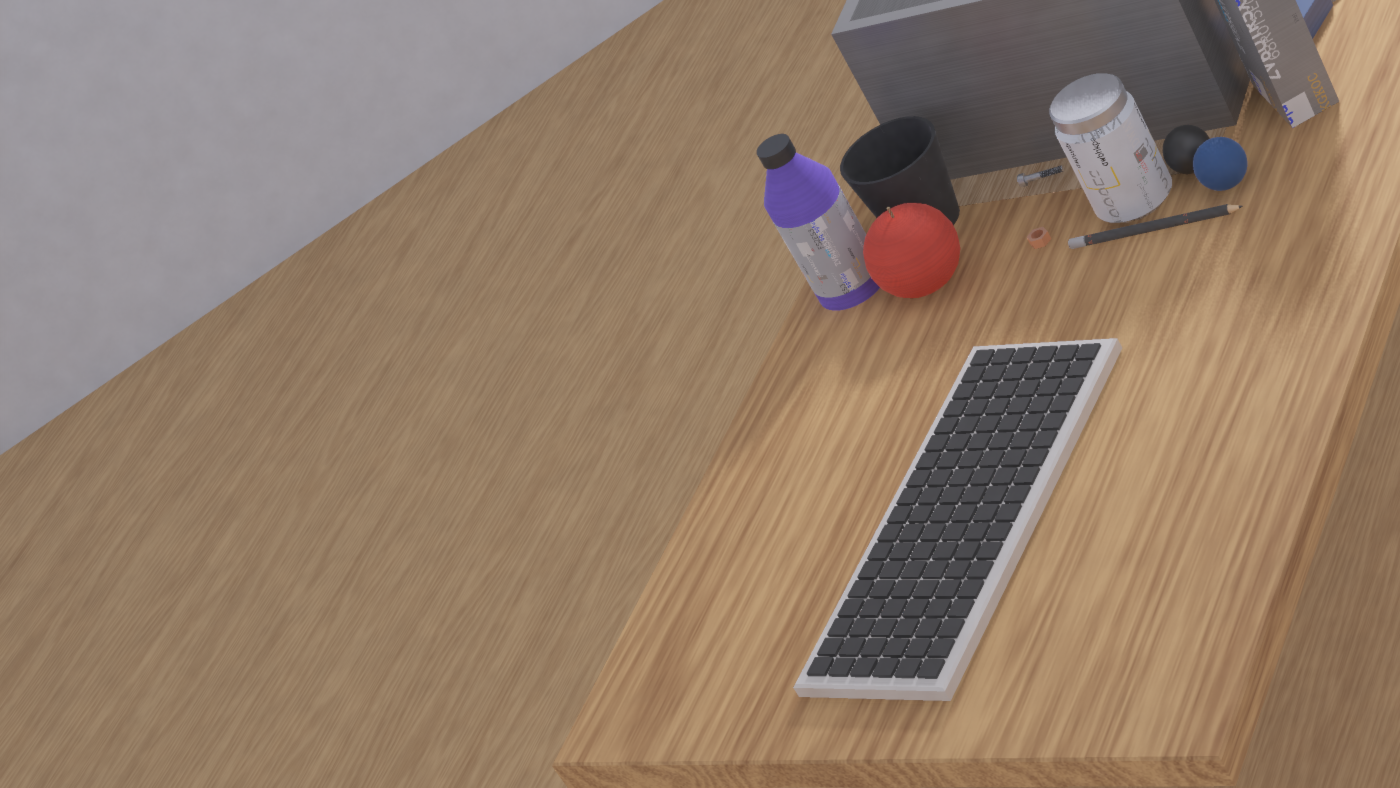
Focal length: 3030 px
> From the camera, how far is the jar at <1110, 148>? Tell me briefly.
2.39 m, roughly.
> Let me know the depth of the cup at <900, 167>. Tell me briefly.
I'd say 2.59 m.
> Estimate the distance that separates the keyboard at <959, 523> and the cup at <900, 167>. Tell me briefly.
About 0.46 m, straight-line.
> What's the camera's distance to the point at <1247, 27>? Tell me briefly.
Estimated at 2.38 m.
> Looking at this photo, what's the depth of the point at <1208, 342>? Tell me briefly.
2.28 m.
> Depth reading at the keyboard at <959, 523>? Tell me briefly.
Somewhere near 2.23 m.
